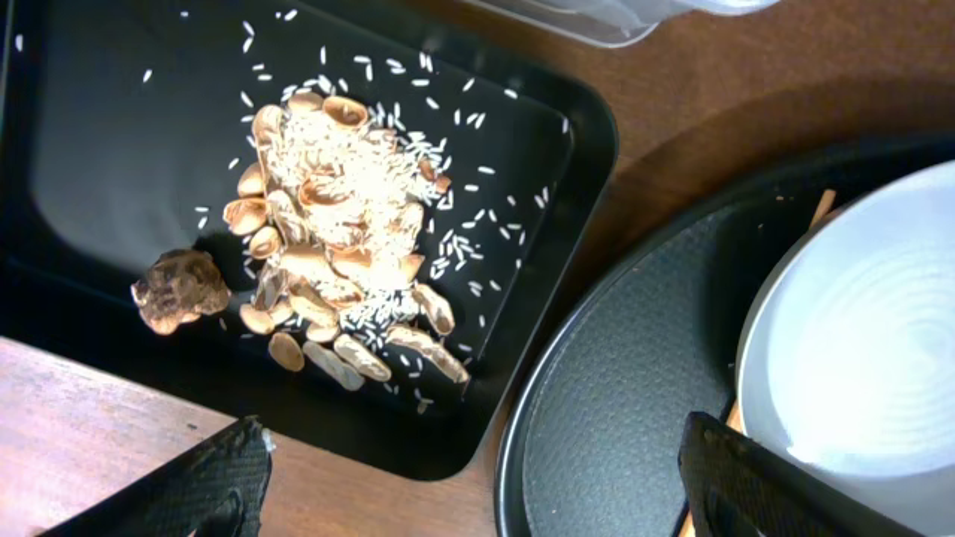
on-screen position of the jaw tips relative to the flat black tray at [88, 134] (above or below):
below
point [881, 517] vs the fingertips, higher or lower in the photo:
lower
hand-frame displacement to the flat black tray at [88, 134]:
183 millimetres left, 30 millimetres up and 159 millimetres forward
